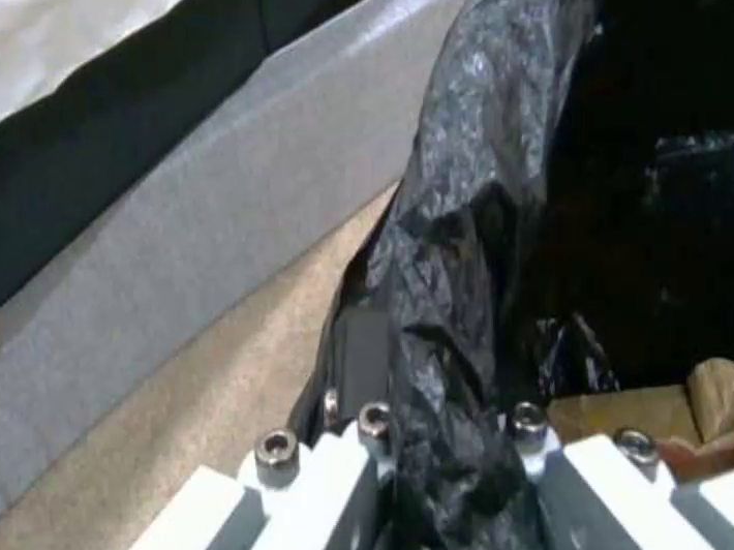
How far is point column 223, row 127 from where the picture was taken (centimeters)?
I'd say 46.5 cm.
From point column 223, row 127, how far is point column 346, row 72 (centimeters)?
Approximately 14.3 cm.
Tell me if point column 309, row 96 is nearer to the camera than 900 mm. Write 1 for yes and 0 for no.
1
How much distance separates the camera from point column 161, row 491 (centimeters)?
Roughly 47.7 cm from the viewpoint.
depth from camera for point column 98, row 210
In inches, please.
About 15.9 in from the camera.
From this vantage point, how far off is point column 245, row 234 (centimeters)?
53.8 cm, roughly.
